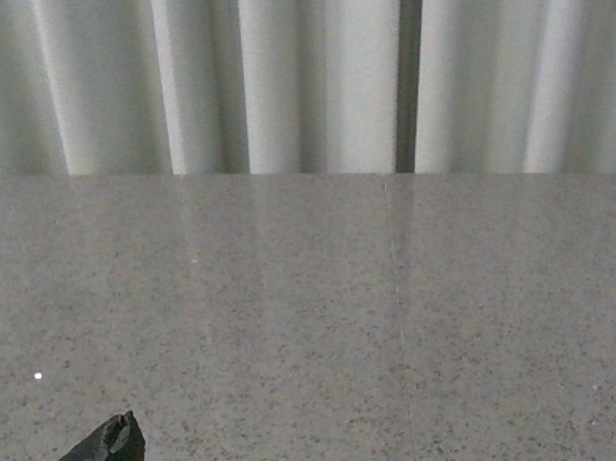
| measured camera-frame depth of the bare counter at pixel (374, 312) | 426 mm. |
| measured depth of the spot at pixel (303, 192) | 632 mm. |
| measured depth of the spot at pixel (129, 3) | 666 mm. |
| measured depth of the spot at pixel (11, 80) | 702 mm. |
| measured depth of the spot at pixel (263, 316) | 426 mm. |
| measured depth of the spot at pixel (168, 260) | 504 mm. |
